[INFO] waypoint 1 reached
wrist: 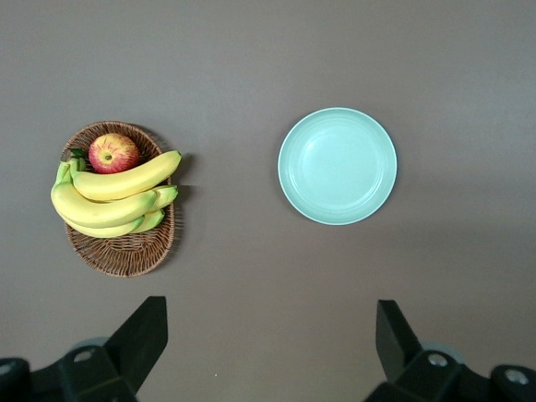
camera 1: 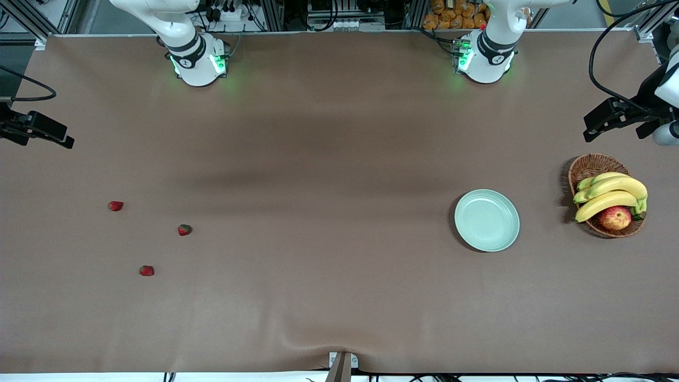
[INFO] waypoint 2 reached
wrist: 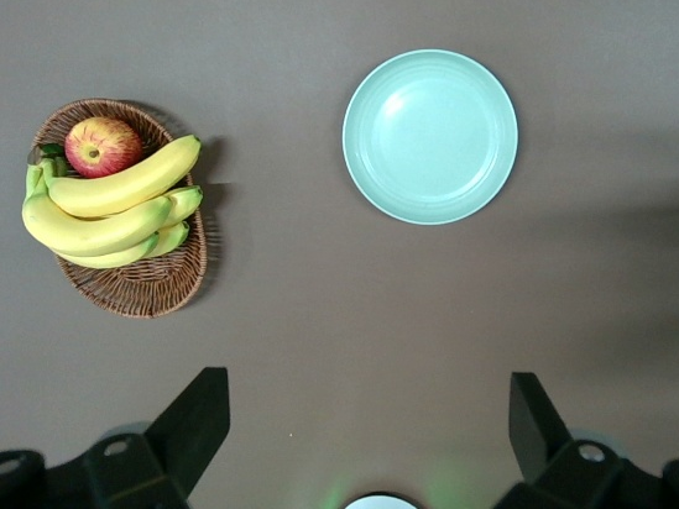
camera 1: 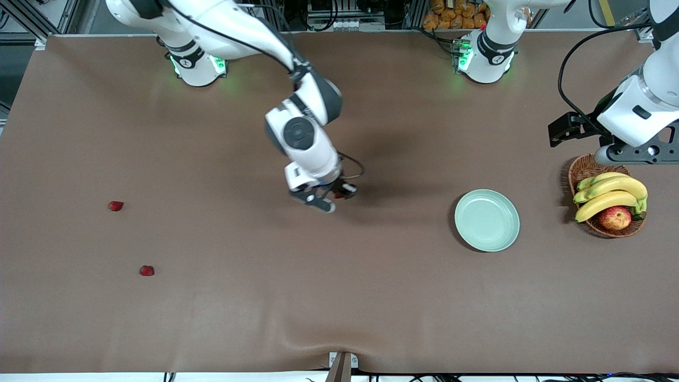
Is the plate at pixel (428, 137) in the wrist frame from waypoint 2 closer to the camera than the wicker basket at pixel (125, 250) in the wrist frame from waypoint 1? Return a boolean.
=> true
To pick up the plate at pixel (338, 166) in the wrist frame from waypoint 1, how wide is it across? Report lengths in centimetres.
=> 20.0
